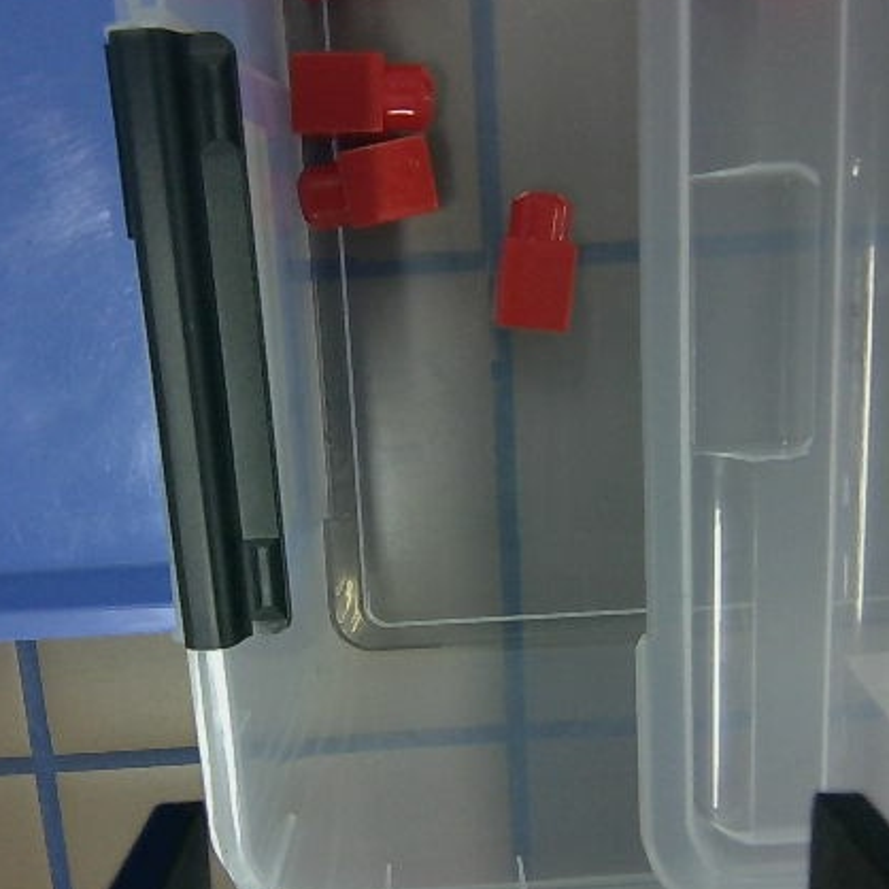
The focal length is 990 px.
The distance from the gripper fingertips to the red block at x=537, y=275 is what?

286 millimetres.

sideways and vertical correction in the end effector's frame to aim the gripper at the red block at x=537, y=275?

Right: 31 millimetres; up: 107 millimetres.

